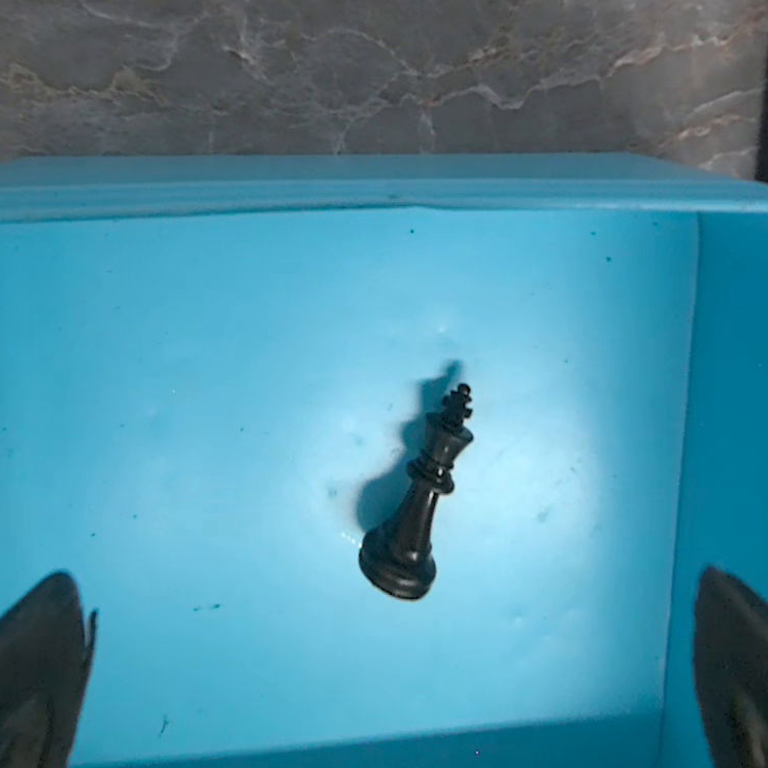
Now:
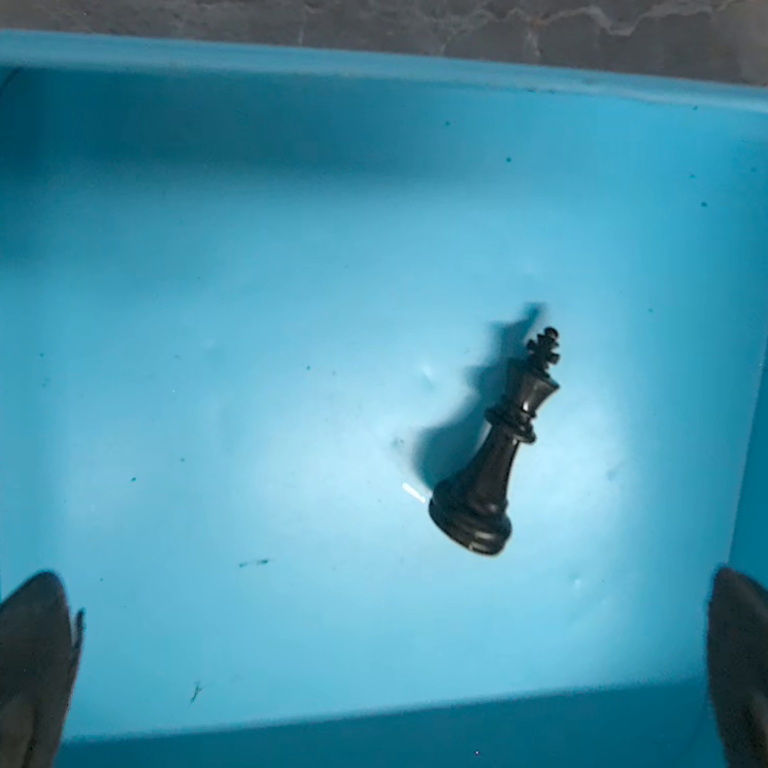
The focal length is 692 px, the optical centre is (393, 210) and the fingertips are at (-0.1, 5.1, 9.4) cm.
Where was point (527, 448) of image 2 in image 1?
[447, 498]
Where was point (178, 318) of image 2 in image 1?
[119, 390]
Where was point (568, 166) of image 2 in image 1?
[468, 246]
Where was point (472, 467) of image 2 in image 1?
[396, 518]
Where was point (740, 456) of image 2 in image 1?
[672, 494]
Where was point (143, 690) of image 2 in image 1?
[115, 722]
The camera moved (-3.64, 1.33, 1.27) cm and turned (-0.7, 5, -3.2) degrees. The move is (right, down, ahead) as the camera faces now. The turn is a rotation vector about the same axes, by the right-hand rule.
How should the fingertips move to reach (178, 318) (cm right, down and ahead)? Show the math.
In image 1: (119, 390)
Lens distortion: small
Corrected for the turn = (119, 390) rotated by (0.7, -5, 3.2) degrees = (38, 370)
Disparity in x = 38 - 178 = -140 px
Pixels from centre = 38 - 393 = -355 px
Depth = (focal length * move right - pixels from centre * move ahead) / disparity = (692 * (-3.64) - (-355) * 1.27) / (-140) = (-2518.88 - (-450.85)) / (-140) = -2068.03 / (-140) = 14.8 cm
Right of the camera ≈ -4.6 cm
Down from the camera ≈ 2.1 cm
From the fingertips = (right, down, depth) - fingertips = (-4.6, 2.1, 14.8) - (-0.1, 5.1, 9.4) = (-4.5, -3.0, 5.4) cm
Between the fingers? no
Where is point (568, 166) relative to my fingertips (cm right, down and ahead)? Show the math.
In image 1: (468, 246)
Lens distortion: small
Corrected for the turn = (468, 246) rotated by (0.7, -5, 3.2) degrees = (405, 240)
Disparity in x = 405 - 568 = -163 px
Pixels from centre = 405 - 393 = 12 px
Depth = (focal length * move right - pixels from centre * move ahead) / disparity = (692 * (-3.64) - 12 * 1.27) / (-163) = (-2518.88 - 15.24) / (-163) = -2534.12 / (-163) = 15.5 cm
Right of the camera = (x - centre x) * depth / focal length = (568 - 393) * 15.5 / 692 = 3.9 cm
Down from the camera = (y - centre y) * depth / focal length = (166 - 210) * 15.5 / 692 = -1.0 cm
From the fingertips = (right, down, depth) - fingertips = (3.9, -1.0, 15.5) - (-0.1, 5.1, 9.4) = (4.0, -6.1, 6.1) cm
Between the fingers? no
